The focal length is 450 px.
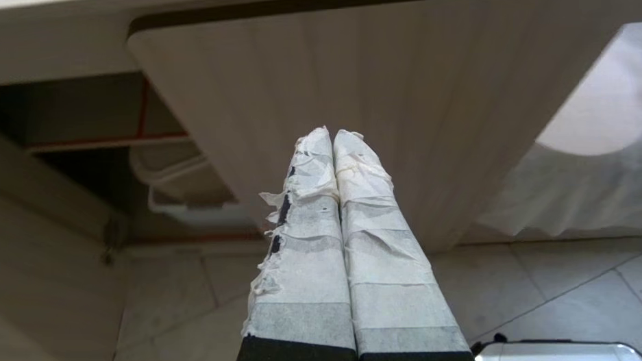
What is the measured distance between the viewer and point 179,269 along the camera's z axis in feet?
3.867

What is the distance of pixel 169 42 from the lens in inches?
14.00

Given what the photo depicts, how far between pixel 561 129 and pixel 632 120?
0.109 meters

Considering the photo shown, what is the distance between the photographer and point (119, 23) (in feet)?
1.140

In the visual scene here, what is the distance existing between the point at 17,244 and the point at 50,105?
259 millimetres

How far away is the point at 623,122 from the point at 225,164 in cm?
60.9

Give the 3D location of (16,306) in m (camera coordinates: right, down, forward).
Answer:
(-0.543, 0.224, 0.760)

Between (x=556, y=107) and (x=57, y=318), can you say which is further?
(x=57, y=318)

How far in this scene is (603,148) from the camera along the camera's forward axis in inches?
27.61

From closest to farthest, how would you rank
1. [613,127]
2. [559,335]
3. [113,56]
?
[113,56] → [613,127] → [559,335]

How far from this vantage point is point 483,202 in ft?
2.563

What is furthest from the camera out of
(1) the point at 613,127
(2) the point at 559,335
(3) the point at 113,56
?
(2) the point at 559,335

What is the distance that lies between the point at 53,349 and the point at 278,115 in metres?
0.740

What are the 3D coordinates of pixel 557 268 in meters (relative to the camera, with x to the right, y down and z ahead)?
(0.560, 0.209, 1.101)

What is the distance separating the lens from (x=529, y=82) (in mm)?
442

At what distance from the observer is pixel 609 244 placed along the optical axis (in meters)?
1.123

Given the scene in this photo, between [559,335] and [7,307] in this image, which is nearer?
[7,307]

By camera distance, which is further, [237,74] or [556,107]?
[556,107]

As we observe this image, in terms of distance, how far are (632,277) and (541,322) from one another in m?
0.245

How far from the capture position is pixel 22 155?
0.773 metres

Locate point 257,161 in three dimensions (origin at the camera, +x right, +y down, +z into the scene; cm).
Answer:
(-8.5, -2.5, 57.7)

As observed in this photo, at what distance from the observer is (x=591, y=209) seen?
0.830 metres

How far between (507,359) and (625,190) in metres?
0.351
